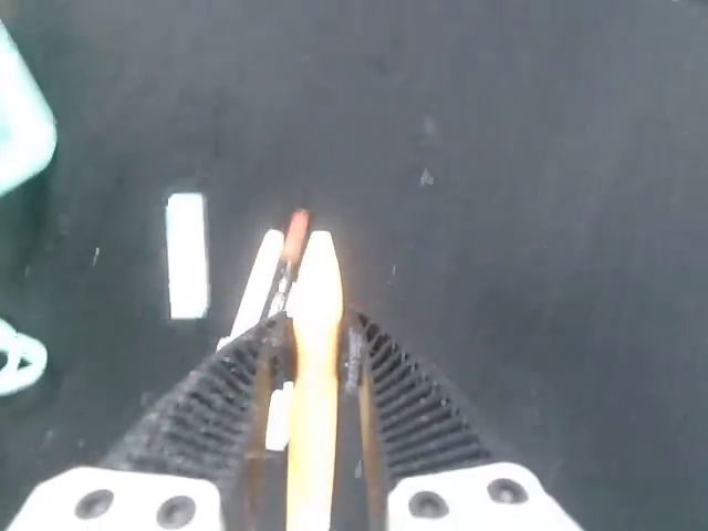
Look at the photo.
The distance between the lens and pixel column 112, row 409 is 0.258 metres.
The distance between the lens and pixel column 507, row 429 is 0.286 metres.
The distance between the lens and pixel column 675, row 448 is 0.297 metres.
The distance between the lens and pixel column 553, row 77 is 0.307 metres.
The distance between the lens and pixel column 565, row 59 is 0.309 metres.
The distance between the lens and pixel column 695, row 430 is 0.299 metres.
